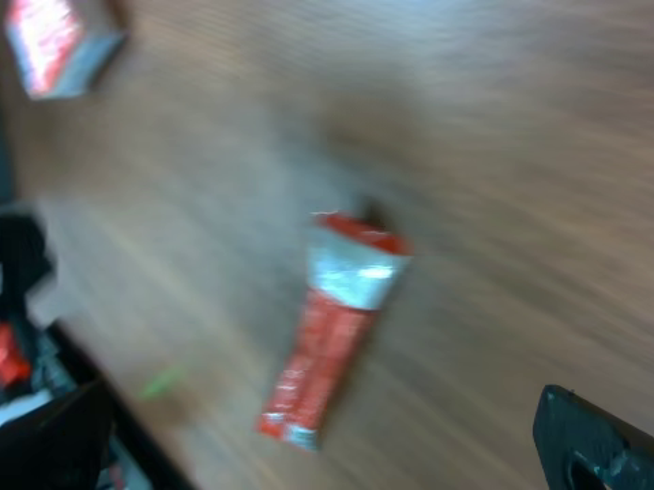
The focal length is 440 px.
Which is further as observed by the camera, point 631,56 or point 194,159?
point 194,159

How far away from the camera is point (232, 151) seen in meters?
0.21

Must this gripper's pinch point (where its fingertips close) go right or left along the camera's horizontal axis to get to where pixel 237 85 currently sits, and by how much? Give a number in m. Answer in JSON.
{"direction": "left", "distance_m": 0.037}

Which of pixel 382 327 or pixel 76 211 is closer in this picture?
pixel 382 327

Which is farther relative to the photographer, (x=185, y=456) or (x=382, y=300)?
(x=185, y=456)

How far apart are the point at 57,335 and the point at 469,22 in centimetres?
53.0

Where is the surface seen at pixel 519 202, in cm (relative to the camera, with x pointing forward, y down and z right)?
(13.1, -1.3, 5.7)

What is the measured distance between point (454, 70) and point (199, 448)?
1.107 ft

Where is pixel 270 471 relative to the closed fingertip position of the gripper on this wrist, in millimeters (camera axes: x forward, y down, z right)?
(191, 113, -36)

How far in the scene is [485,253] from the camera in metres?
0.14

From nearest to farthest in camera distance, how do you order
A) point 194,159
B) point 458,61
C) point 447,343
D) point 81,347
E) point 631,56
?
point 631,56 < point 458,61 < point 447,343 < point 194,159 < point 81,347

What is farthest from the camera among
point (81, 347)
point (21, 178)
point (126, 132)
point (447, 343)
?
point (81, 347)

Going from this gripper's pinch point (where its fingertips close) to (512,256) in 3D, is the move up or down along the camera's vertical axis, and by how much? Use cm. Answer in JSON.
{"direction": "up", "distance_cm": 3.1}

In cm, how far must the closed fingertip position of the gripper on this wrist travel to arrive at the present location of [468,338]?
8.1

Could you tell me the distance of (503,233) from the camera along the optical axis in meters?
0.14

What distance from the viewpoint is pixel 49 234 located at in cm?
41.4

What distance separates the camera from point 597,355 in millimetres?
131

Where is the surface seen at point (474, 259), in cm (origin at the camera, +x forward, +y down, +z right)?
(14.6, 0.5, 4.9)

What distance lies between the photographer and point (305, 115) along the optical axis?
0.17 metres

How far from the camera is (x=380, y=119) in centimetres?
15.2

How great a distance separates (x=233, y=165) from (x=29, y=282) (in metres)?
0.10

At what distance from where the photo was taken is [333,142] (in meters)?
0.17

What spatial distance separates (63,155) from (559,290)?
348 millimetres

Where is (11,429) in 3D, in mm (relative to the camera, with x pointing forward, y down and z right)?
(69, 29, -50)

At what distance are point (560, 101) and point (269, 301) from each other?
157mm

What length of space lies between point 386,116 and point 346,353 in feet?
0.34

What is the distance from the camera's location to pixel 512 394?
6.02 inches
